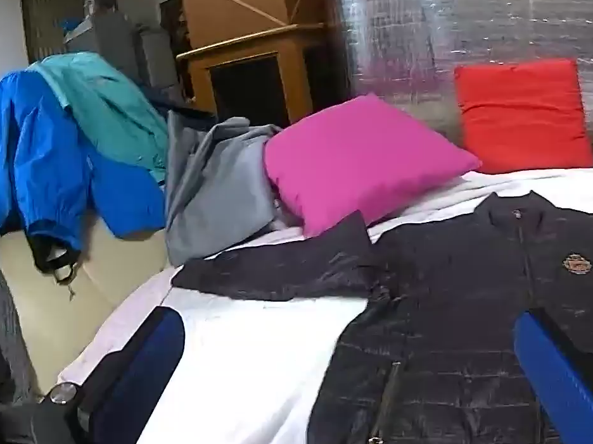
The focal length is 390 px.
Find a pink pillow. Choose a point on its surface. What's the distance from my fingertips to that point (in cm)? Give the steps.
Where the fingertips would meet: at (345, 298), depth ≈ 13.1 cm
Pink pillow: at (358, 154), depth ≈ 81.2 cm
Ahead = object depth − fingertip depth = 81.2 − 13.1 = 68.1 cm
Right of the fingertips ≈ 2.6 cm
Down from the fingertips ≈ -12.6 cm
Total distance = √(ahead² + right² + down²) = √(68.1² + 2.6² + (-12.6)²) = 69.3 cm
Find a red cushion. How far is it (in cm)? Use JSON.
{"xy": [524, 119], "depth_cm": 104.6}
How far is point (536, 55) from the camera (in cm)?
110.2
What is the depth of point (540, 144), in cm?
100.2
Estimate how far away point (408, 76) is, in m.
1.261
